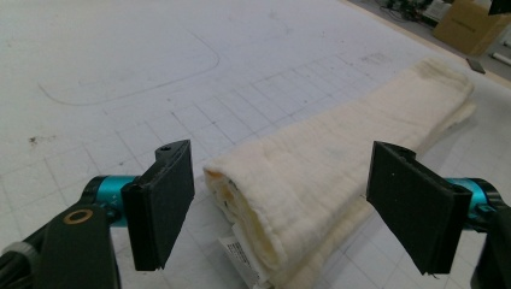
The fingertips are 5 centimeters off the table.
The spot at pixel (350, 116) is 2 centimeters above the table.
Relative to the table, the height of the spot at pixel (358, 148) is 2 centimeters.
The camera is 13 centimeters above the table.
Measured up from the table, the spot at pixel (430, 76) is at 2 centimeters.
